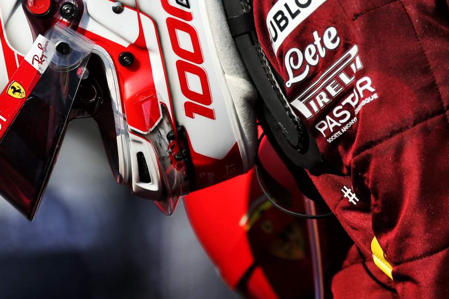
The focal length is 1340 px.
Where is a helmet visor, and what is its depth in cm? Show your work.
Location: (31, 120)
Edge pixels: (0, 194), (68, 29)
Apparent span = √((68 - 0)² + (194 - 29)²) = 178 px
Actual span ≈ 13.4 cm
Depth = focal length · actual span / apparent span = 1340 · 13.4 / 178 = 100.9 cm
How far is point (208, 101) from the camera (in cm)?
100.6
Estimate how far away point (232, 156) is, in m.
1.028
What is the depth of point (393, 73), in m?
0.871
